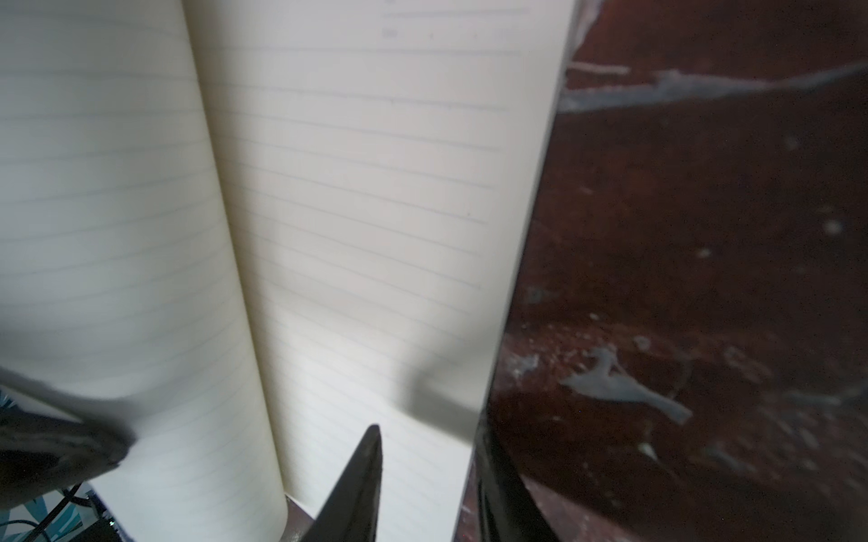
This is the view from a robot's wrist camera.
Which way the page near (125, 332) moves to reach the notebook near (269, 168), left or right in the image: right.
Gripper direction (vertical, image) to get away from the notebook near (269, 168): down.
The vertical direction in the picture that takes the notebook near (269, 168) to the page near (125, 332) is down.
